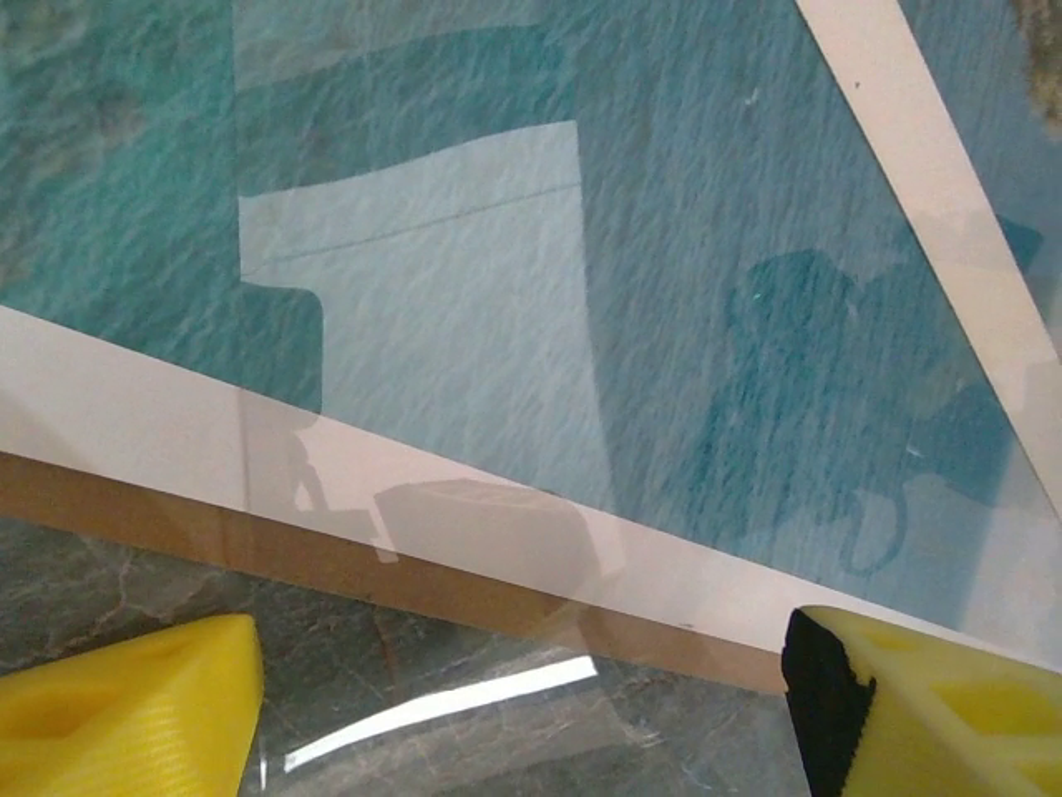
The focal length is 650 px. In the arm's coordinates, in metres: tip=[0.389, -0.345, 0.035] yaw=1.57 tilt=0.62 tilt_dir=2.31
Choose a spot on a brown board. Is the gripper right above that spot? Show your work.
Brown board: at (417, 578)
Going straight down, the gripper lands at: (489, 608)
Offset right in the image ≈ -0.012 m
Offset up in the image ≈ 0.007 m
Image right, in the arm's axes = (cos(yaw), sin(yaw)) = (cos(1.57), sin(1.57)) = (0.001, 1.000)
Image up, in the arm's axes = (-sin(yaw), cos(yaw)) = (-1.000, 0.001)
Move = offset right × image right + offset up × image up = -0.012 × (0.001, 1.000) + 0.007 × (-1.000, 0.001) = (-0.007, -0.012) m
New position = tip + move = (0.389, -0.345) + (-0.007, -0.012) = (0.382, -0.357) m
Length of the move = √((-0.007)² + (-0.012)²) = 0.014 m
Lined up (within 0.02 m)? 0.014 < 0.02, so yes
